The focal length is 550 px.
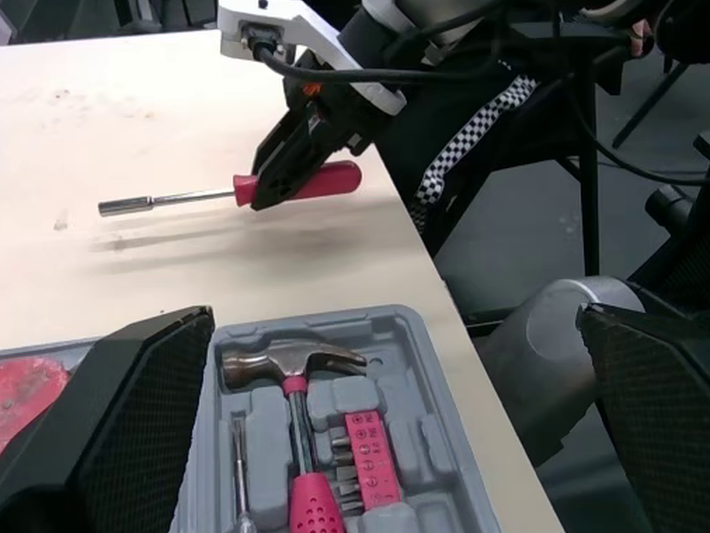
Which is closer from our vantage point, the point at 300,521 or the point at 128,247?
the point at 300,521

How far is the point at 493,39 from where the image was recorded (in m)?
0.32

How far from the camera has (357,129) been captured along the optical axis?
337 millimetres

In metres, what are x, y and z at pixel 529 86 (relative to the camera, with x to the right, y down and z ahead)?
(0.292, -0.302, 0.932)

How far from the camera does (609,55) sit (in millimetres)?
906

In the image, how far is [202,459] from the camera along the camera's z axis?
0.24 m

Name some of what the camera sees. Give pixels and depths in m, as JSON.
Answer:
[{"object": "hammer", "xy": [295, 358], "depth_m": 0.282}]

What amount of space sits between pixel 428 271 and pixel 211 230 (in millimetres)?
152

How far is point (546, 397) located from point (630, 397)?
345 mm

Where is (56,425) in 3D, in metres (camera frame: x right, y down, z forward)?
(-0.033, 0.018, 0.061)

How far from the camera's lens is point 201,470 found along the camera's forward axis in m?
0.24

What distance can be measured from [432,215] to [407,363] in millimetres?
684

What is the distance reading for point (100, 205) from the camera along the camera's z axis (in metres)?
0.38

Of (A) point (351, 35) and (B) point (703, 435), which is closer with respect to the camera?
(B) point (703, 435)

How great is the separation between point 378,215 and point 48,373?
0.746 ft

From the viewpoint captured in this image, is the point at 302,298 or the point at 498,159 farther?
the point at 498,159

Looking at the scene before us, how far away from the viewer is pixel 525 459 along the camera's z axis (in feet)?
0.86

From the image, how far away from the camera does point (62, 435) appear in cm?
6.0
